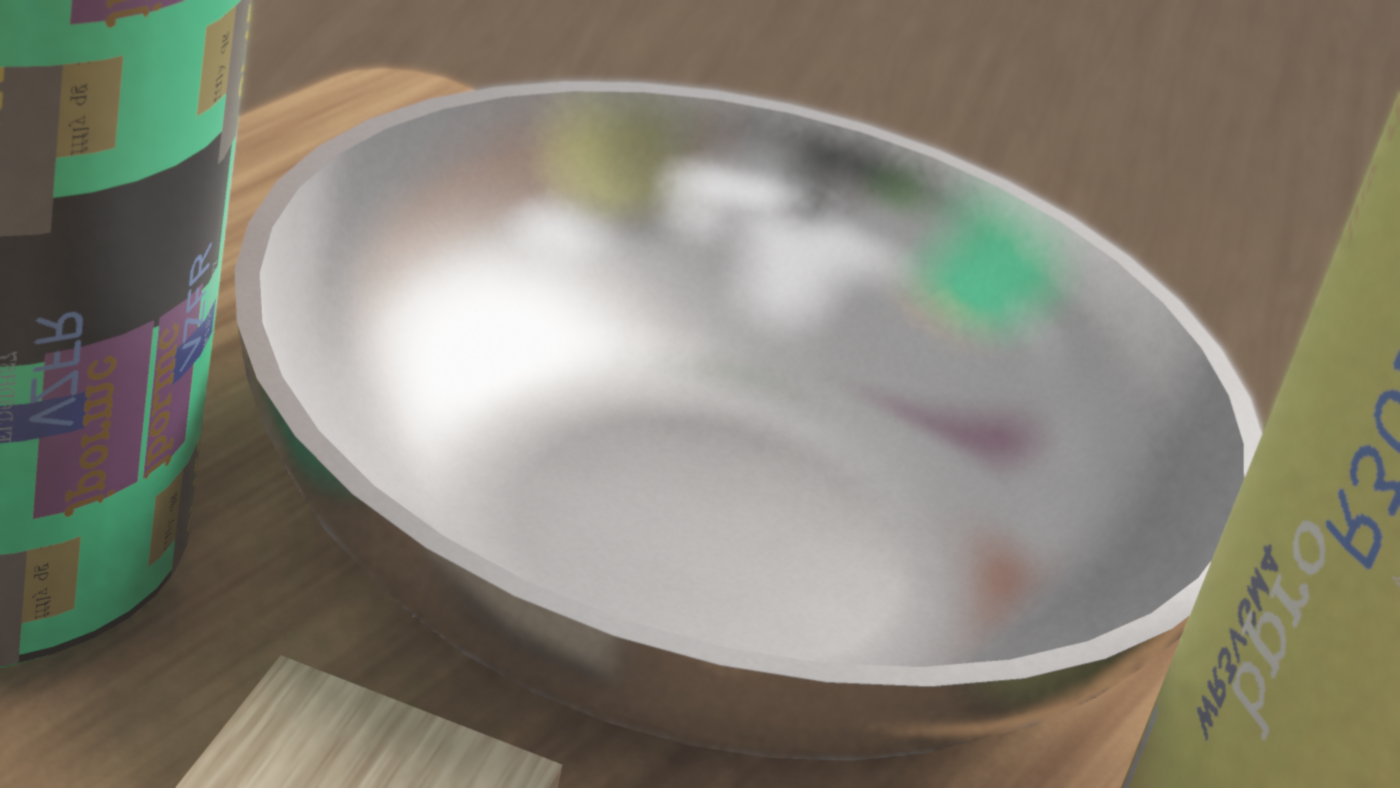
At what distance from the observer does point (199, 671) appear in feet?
0.985

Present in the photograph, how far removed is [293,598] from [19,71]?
0.301 ft

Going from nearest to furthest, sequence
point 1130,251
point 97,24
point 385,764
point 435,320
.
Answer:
1. point 97,24
2. point 385,764
3. point 435,320
4. point 1130,251

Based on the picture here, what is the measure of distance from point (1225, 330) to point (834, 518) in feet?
5.381

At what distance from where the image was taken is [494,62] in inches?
80.95

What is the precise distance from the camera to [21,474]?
0.271m

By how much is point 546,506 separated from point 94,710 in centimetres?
6.8

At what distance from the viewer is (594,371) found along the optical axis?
0.361 metres

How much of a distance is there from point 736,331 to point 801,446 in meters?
0.022

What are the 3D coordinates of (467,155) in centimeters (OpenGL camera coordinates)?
(-3.2, 3.3, -35.6)

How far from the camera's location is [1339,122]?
2.295 metres

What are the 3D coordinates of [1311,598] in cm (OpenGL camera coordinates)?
(5.8, -1.9, -24.3)

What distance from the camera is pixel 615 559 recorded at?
1.074 ft

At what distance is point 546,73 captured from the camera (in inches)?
81.06

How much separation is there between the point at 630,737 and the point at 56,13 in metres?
0.113

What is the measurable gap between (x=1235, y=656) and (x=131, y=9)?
0.126m

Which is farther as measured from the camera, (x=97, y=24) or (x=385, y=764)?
(x=385, y=764)

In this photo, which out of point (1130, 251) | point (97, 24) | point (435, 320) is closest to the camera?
point (97, 24)

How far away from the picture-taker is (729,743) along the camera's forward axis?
28.0cm

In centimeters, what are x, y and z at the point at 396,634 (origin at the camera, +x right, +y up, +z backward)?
(-3.7, -2.9, -31.3)

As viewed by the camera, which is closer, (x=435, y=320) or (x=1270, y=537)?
(x=1270, y=537)

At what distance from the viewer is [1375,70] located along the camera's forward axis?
7.902ft

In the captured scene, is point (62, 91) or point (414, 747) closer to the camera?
point (62, 91)
